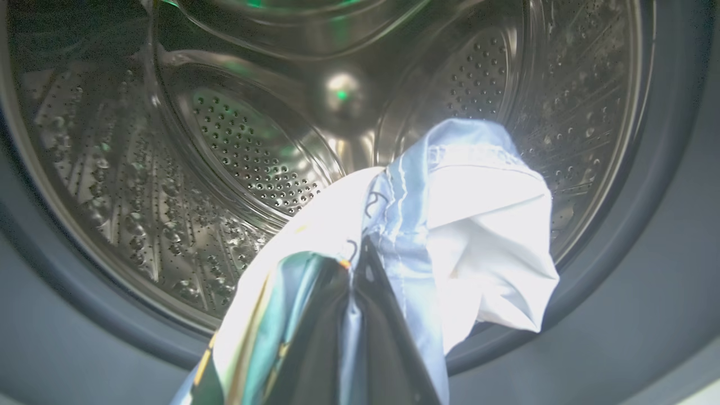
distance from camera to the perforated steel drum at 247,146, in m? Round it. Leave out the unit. 0.44
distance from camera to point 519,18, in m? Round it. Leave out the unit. 0.34
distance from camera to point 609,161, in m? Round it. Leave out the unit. 0.16
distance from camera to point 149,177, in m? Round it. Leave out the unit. 0.35
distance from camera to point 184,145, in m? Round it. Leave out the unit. 0.43
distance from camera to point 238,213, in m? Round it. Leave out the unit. 0.47
